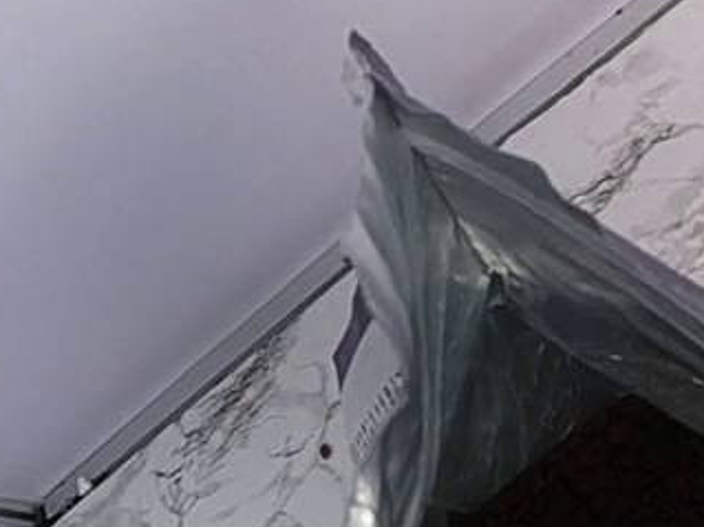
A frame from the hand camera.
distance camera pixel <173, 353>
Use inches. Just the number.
21.8

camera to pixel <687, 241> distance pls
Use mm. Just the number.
376

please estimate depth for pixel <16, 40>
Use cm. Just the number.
33.3

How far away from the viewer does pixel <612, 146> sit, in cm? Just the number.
42.2

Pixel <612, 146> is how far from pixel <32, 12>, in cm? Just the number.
32.6

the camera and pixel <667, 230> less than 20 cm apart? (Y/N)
N

